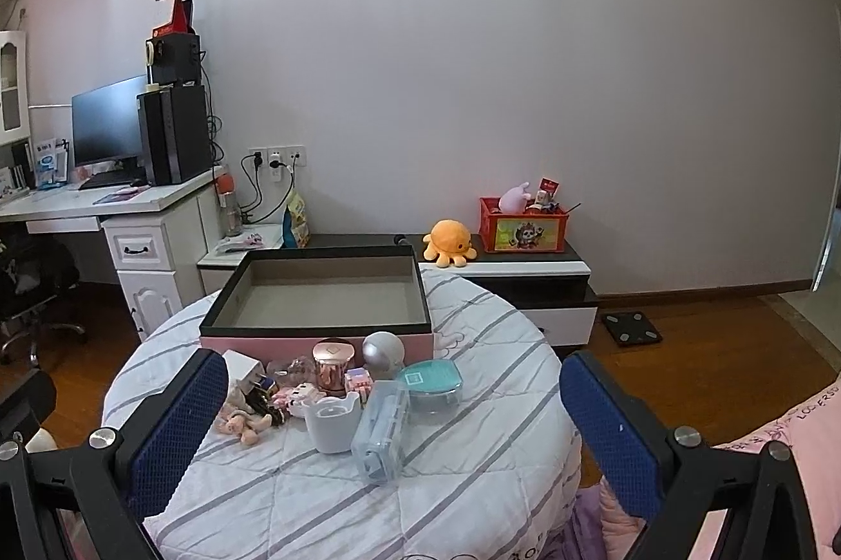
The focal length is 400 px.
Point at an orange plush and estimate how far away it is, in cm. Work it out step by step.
Position in the image: (447, 240)
Edges: (428, 244), (470, 242)
Apparent size = sqrt((470 - 428)^2 + (244 - 242)^2) = 42 px
Real size: about 15.2 cm
Distance from the camera = focal length * real size / apparent size = 400 * 15.2 / 42 = 144.8 cm
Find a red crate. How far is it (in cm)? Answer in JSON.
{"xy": [536, 232], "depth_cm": 144.1}
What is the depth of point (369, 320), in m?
0.54
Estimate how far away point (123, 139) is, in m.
1.42
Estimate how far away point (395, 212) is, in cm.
166.3
